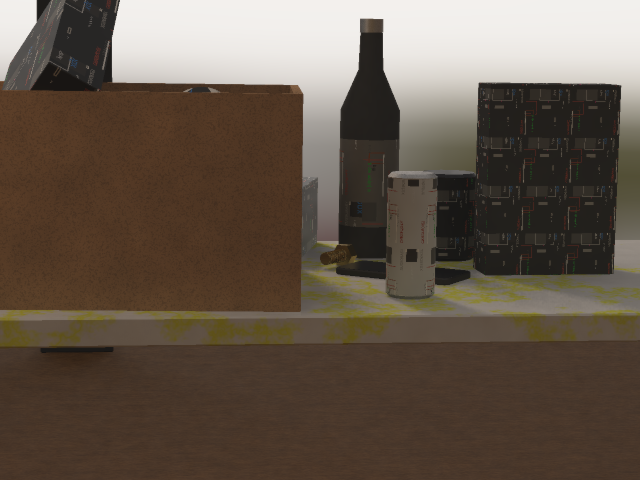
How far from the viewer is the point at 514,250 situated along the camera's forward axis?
1.730 metres

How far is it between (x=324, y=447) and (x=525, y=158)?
232.1cm

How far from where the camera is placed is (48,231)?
146.1 centimetres

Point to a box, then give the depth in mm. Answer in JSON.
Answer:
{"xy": [546, 178], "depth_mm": 1723}

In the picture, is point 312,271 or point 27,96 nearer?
point 27,96

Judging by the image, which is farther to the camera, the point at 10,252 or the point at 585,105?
the point at 585,105

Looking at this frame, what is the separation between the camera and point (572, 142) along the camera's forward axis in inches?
67.80

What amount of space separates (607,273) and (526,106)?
226mm

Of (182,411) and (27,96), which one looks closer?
(27,96)

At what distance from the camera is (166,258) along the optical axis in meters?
1.469

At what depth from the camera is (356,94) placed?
6.032ft

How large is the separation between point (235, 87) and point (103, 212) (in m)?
0.337

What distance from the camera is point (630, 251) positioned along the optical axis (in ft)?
6.392

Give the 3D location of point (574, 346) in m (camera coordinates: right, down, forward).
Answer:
(0.922, 0.386, 5.292)

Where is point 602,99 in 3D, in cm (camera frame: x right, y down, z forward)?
(33.3, -16.5, 172.0)

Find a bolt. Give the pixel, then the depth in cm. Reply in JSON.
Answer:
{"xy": [339, 255], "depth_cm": 177.3}

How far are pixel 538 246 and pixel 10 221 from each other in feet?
2.073

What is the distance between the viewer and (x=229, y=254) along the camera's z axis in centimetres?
147.0

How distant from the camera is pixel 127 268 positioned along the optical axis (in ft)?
4.818
